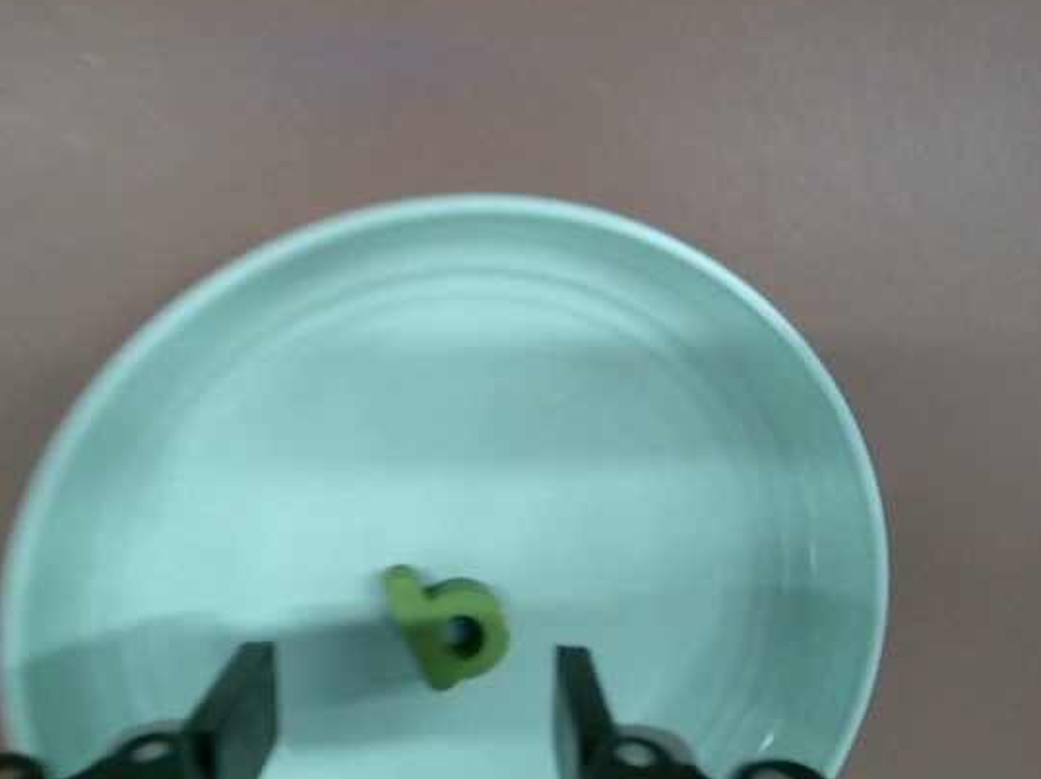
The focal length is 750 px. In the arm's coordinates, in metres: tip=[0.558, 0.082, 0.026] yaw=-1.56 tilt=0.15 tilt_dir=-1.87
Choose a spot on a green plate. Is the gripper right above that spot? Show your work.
Green plate: pixel (619, 390)
Where the gripper would land: (412, 645)
Offset right in the image: about 0.052 m
Offset up in the image: about 0.060 m
Image right, in the arm's axes = (cos(yaw), sin(yaw)) = (cos(-1.56), sin(-1.56)) = (0.011, -1.000)
Image up, in the arm's axes = (-sin(yaw), cos(yaw)) = (1.000, 0.011)
Move = offset right * image right + offset up * image up = 0.052 * (0.011, -1.000) + 0.060 * (1.000, 0.011) = (0.061, -0.051) m
Goal = tip + move = (0.558, 0.082) + (0.061, -0.051) = (0.619, 0.031) m
Length of the move = sqrt(0.061^2 + (-0.051)^2) = 0.080 m
Lined up (within 0.02 m)? 0.080 >= 0.02, so no
